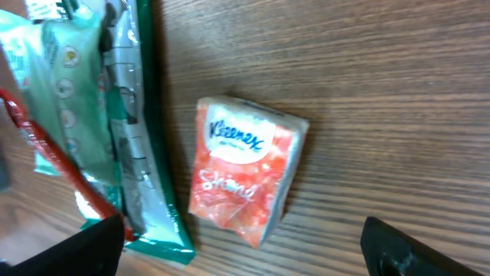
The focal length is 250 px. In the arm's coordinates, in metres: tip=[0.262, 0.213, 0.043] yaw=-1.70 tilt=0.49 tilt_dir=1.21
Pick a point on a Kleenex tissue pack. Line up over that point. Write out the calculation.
Kleenex tissue pack: pixel (245, 178)
Where the gripper would land: (271, 192)
Gap right in the picture ≈ -0.014 m
Gap up in the picture ≈ 0.005 m
Picture right, in the arm's axes = (cos(yaw), sin(yaw)) = (cos(-1.70), sin(-1.70)) = (-0.129, -0.992)
Picture up, in the arm's axes = (-sin(yaw), cos(yaw)) = (0.992, -0.129)
Move = gap right × picture right + gap up × picture up = -0.014 × (-0.129, -0.992) + 0.005 × (0.992, -0.129) = (0.007, 0.013) m
Target = tip + move = (0.262, 0.213) + (0.007, 0.013) = (0.269, 0.226) m
Distance to move = √(0.007² + 0.013²) = 0.015 m
Lined up before the move (within 0.02 m)? 0.015 < 0.02, so yes
